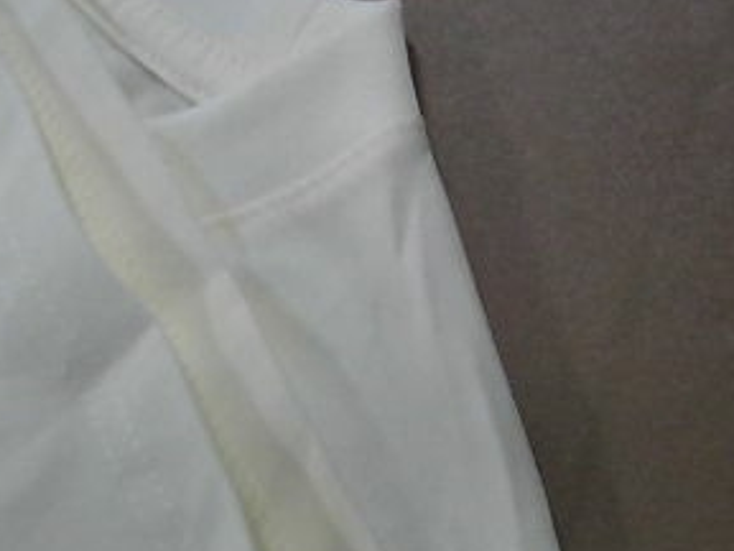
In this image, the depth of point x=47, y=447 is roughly 19.1 centimeters.
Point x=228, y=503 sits 18.0 centimeters from the camera.
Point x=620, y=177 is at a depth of 18.1 centimeters.
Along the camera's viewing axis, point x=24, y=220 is 20.4 centimeters out.
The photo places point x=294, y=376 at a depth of 18.3 centimeters.
